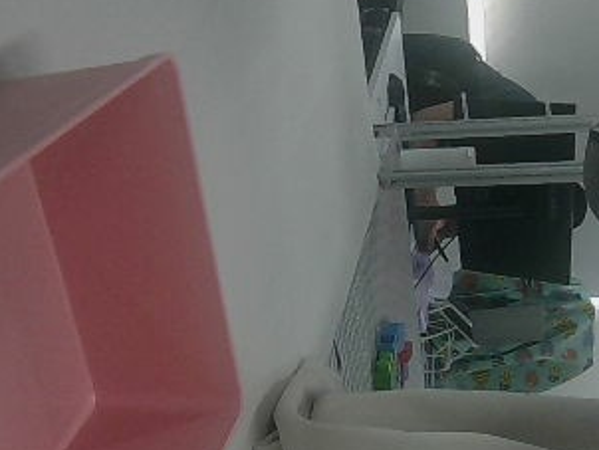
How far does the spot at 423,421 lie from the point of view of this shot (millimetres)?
963 mm
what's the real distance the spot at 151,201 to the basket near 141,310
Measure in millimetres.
77 mm
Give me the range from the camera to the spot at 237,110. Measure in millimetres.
936 mm
